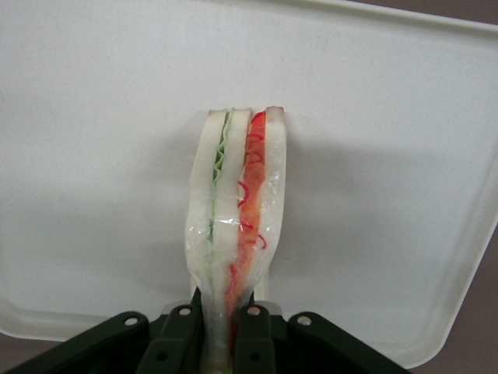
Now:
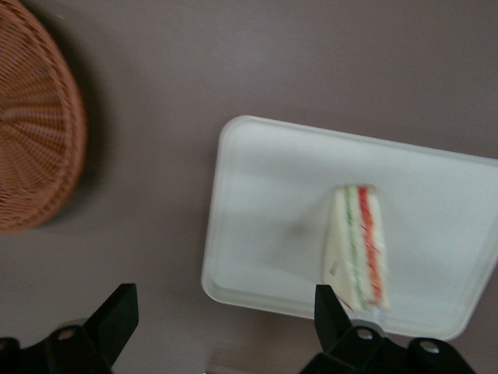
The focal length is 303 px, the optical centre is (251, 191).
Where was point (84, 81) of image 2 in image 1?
out of view
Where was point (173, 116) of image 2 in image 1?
out of view
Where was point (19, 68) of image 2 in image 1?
out of view
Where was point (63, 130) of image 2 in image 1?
out of view
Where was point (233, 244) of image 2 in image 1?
[22, 230]
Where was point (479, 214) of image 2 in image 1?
[458, 145]
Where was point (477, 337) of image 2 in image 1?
[459, 355]
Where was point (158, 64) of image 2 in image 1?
out of view
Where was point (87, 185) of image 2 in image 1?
out of view
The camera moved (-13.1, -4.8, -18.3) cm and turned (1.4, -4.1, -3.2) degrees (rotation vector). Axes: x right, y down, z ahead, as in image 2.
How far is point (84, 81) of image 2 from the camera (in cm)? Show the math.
In image 1: out of view, so can't triangulate
Depth ≈ 36.2 cm
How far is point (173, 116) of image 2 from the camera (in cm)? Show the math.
In image 1: out of view, so can't triangulate
Depth ≈ 37.0 cm
